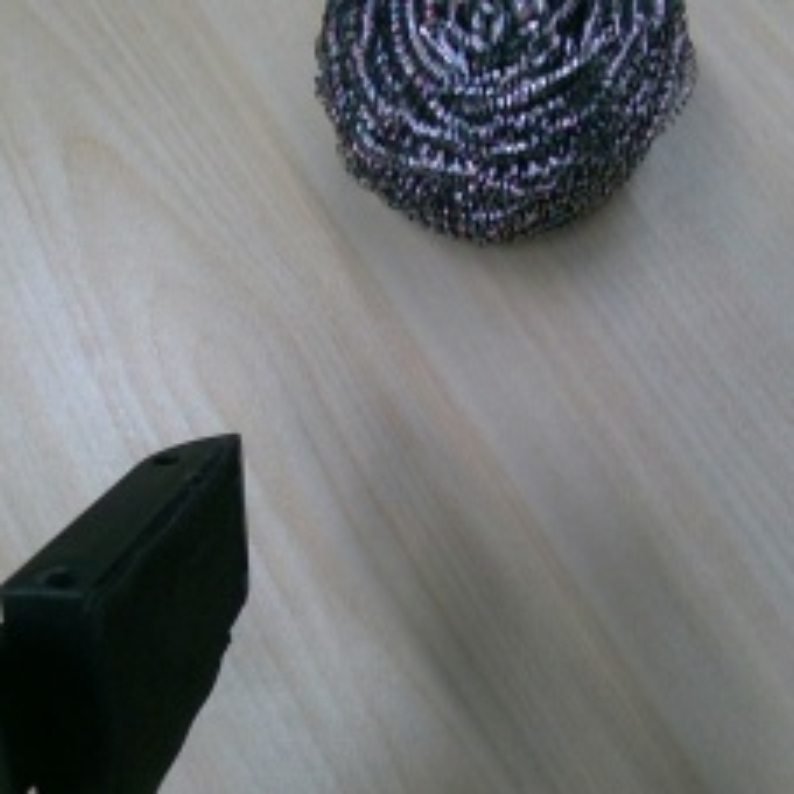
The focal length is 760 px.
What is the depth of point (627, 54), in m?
0.112
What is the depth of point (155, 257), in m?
0.151
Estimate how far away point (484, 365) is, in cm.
14.4
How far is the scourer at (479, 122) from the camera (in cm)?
12.2
